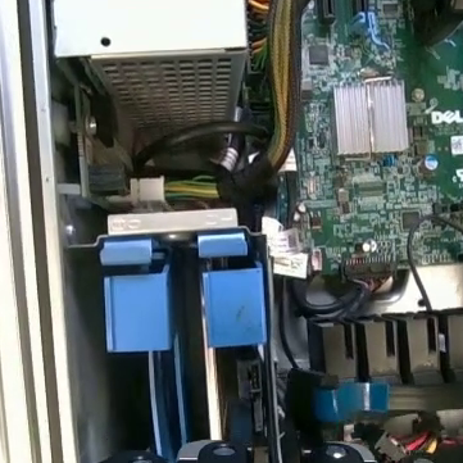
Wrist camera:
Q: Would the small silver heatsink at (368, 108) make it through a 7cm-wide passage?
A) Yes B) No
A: A)
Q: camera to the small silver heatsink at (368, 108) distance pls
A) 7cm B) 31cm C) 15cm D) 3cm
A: B)
